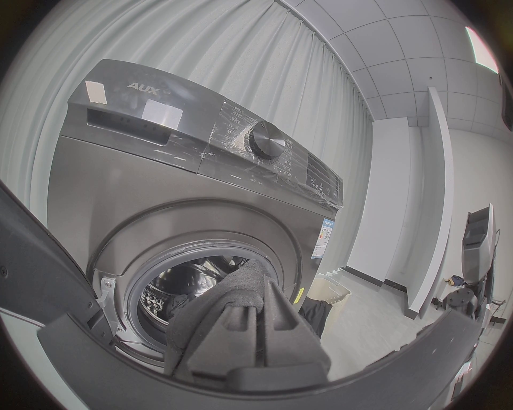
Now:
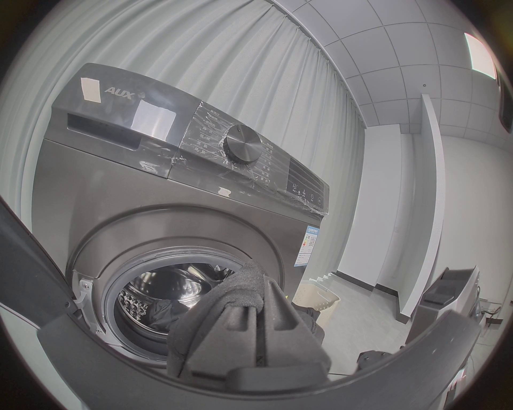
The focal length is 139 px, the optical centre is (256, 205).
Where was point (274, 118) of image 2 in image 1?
[283, 113]
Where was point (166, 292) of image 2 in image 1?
[181, 287]
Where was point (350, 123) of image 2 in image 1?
[358, 116]
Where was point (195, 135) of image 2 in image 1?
[222, 131]
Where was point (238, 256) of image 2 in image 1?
[261, 248]
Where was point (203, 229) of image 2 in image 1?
[230, 222]
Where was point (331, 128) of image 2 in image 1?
[340, 122]
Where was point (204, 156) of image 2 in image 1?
[232, 151]
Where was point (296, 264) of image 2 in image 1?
[313, 256]
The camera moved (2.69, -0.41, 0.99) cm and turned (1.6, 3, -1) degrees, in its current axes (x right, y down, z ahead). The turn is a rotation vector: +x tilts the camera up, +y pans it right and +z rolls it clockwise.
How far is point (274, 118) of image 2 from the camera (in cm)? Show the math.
Same point in image 1: (283, 113)
Lens distortion: too large to triangulate
Estimated depth ≈ 87.6 cm
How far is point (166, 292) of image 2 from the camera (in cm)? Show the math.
Same point in image 1: (181, 287)
Lens distortion: too large to triangulate
Estimated depth ≈ 44.3 cm
